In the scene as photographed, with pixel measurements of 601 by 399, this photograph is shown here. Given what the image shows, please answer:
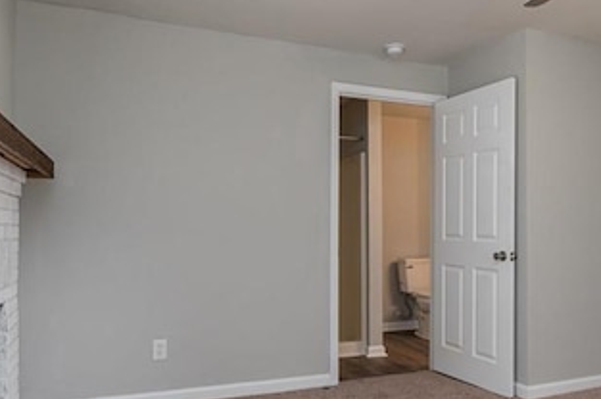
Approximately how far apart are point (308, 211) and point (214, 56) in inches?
44.9

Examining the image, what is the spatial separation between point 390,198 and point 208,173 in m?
2.95

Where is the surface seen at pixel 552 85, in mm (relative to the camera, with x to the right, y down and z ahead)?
(1596, -722, 3577)

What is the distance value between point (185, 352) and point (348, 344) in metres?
1.79

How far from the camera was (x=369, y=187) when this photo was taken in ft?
15.8

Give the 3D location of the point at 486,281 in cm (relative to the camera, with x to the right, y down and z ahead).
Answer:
(121, 53, 369)

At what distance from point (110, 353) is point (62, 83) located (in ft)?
5.06

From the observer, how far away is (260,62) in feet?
12.7

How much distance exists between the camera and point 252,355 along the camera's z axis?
12.3ft

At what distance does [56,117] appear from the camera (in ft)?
11.4

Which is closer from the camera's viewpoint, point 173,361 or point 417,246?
point 173,361

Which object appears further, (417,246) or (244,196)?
(417,246)

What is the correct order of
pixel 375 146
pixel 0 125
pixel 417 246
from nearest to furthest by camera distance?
pixel 0 125
pixel 375 146
pixel 417 246

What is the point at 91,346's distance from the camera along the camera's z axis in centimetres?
346

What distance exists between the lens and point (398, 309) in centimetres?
607

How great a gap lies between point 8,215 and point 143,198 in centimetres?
99

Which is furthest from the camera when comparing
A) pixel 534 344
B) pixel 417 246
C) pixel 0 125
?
pixel 417 246

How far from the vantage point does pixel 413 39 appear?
12.3 feet

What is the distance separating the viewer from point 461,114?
399cm

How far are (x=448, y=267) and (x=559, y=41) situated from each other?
5.53 feet

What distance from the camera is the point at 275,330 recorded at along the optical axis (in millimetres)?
3811

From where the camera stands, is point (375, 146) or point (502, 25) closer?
point (502, 25)

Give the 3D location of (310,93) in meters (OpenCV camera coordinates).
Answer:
(0.08, -0.71, 3.97)
